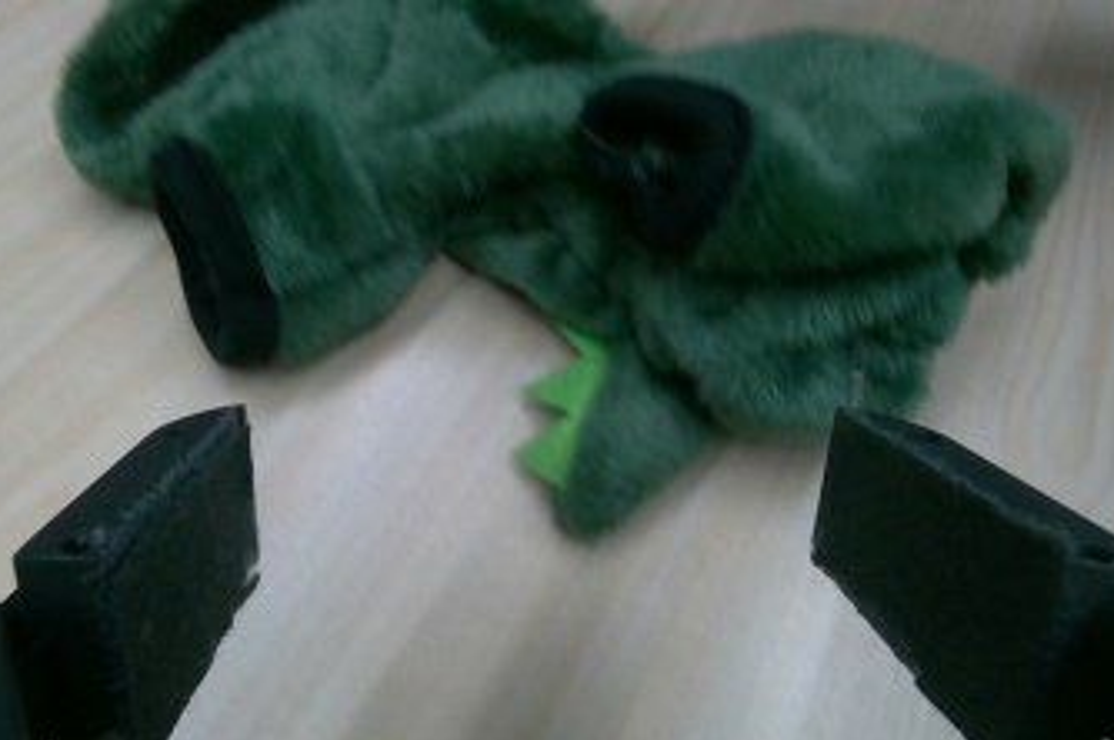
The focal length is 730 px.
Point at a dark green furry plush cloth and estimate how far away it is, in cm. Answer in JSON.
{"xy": [745, 205], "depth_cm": 13.3}
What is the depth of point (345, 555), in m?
0.150
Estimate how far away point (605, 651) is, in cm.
14.1
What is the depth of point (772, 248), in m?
0.136
